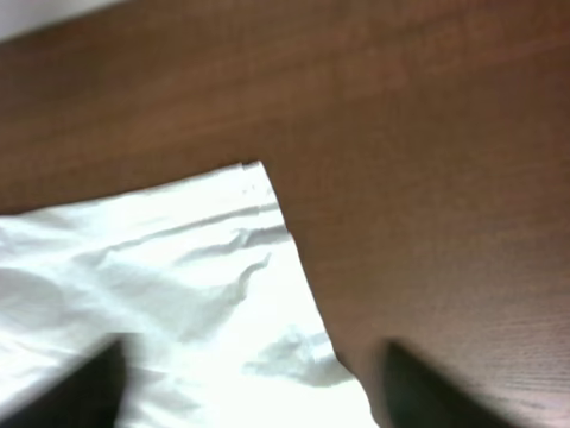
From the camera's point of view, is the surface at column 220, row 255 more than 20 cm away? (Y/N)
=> Y
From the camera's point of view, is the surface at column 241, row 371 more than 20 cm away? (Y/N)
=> Y
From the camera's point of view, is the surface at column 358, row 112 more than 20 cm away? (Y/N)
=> Y
